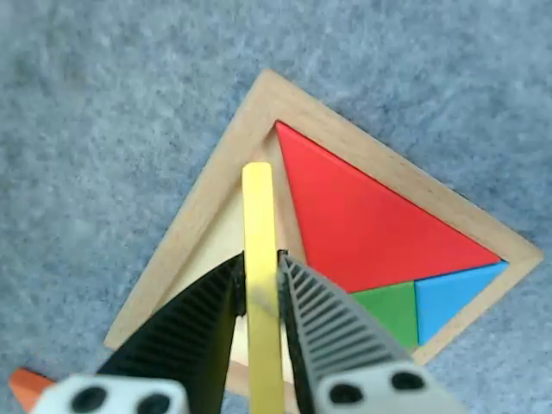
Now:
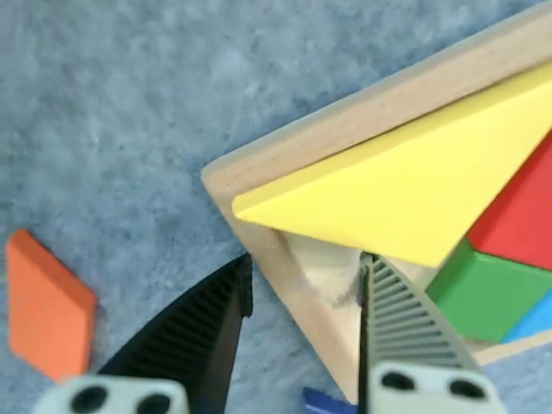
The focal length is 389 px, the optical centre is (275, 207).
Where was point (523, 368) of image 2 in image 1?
[482, 356]
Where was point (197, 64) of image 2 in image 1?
[60, 234]
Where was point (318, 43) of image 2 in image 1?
[125, 192]
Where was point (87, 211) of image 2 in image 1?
[51, 343]
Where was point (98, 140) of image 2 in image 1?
[32, 299]
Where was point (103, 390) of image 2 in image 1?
on the gripper
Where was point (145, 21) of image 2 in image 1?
[16, 224]
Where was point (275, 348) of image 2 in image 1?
[241, 397]
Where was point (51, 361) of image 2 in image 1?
out of view
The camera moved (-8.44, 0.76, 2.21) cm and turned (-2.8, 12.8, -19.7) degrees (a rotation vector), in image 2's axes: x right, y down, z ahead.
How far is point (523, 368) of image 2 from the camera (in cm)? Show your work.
Match in image 1: (482, 356)
Lens distortion: small
Corrected for the turn = (482, 356) rotated by (2.8, -12.8, 19.7) degrees = (328, 366)
Parallax in x = 328 - 523 = -195 px
Pixels from centre = 328 - 275 = 53 px
Depth = (focal length · move right - pixels from centre · move ahead) / parallax = (389 · (-8.44) - 53 · 2.21) / (-195) = (-3283.16 - 117.13) / (-195) = -3400.29 / (-195) = 17.4 cm
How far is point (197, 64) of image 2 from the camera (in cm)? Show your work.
Match in image 1: (60, 234)
Lens distortion: small
Corrected for the turn = (60, 234) rotated by (2.8, -12.8, 19.7) degrees = (-63, 115)
Parallax in x = -63 - 197 = -260 px
Pixels from centre = -63 - 275 = -338 px
Depth = (focal length · move right - pixels from centre · move ahead) / parallax = (389 · (-8.44) - (-338) · 2.21) / (-260) = (-3283.16 - (-746.98)) / (-260) = -2536.18 / (-260) = 9.8 cm
